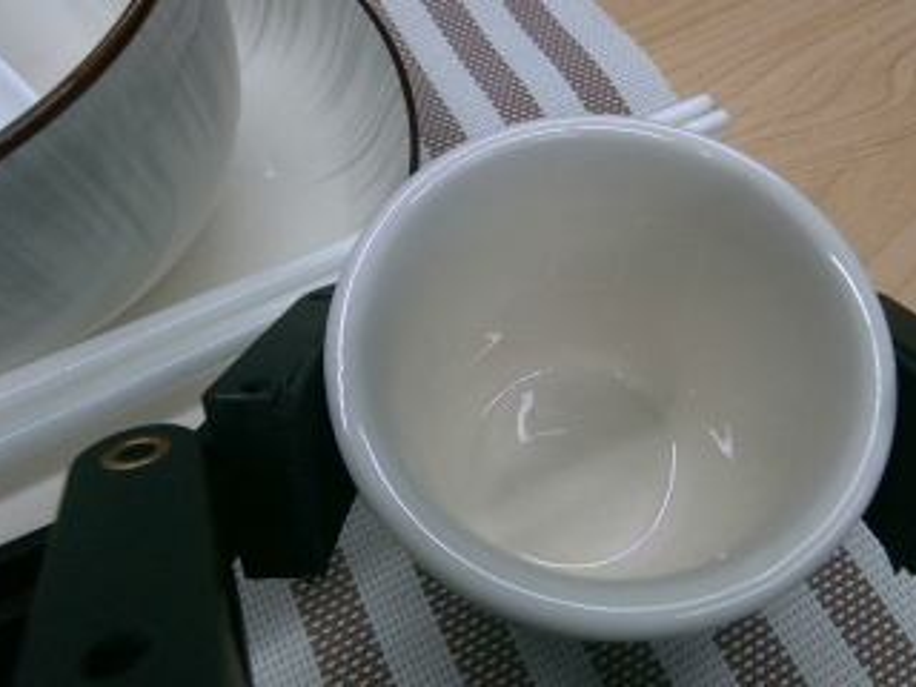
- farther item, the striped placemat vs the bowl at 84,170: The striped placemat.
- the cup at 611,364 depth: 12.0cm.
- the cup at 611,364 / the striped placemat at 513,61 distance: 11.1cm.
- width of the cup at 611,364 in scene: 6.9cm.
